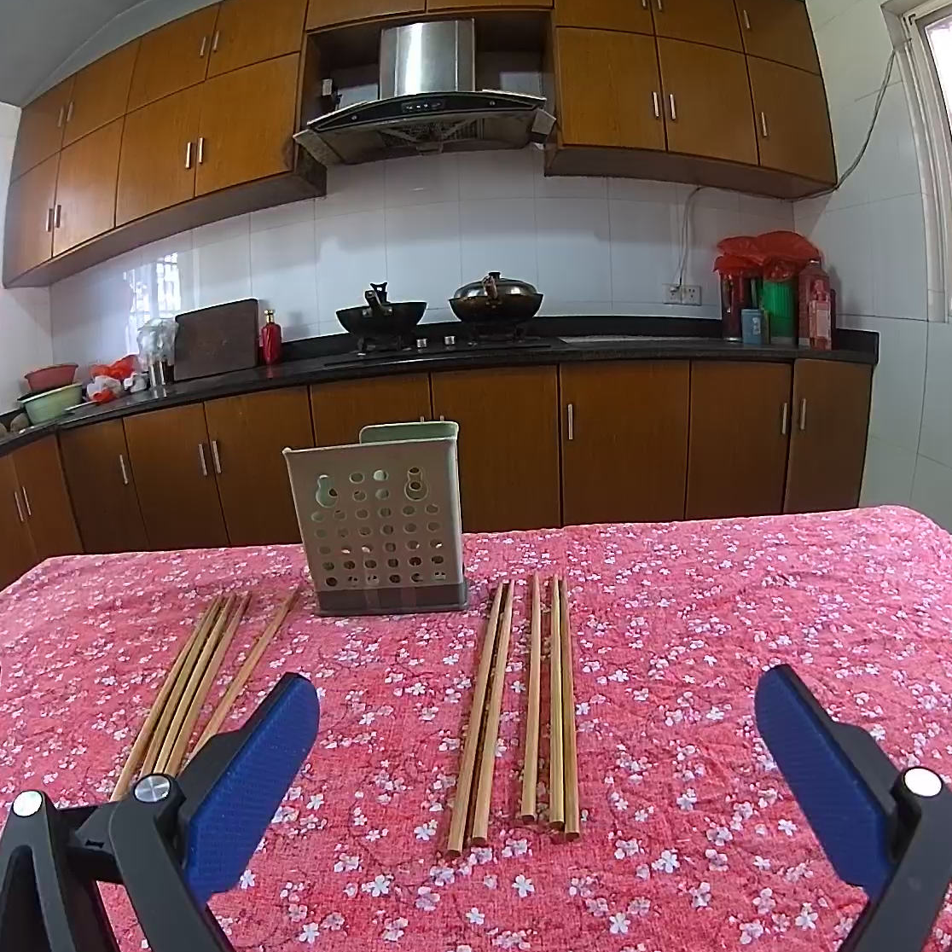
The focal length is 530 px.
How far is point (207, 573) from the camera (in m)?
0.484
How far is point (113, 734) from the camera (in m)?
0.253
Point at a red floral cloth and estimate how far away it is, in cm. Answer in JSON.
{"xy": [655, 944], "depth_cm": 16.3}
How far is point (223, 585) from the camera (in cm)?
45.6
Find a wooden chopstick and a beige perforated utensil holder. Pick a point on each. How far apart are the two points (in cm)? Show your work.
Wooden chopstick: pixel (484, 659), depth: about 35.2 cm
Beige perforated utensil holder: pixel (380, 520), depth: about 39.3 cm
Offset in the image plane: about 12.8 cm
Depth offset = 39.3 - 35.2 = 4.1 cm
Distance = sqrt(offset in the image plane^2 + depth offset^2) = sqrt(12.8^2 + 4.1^2) = 13.4 cm
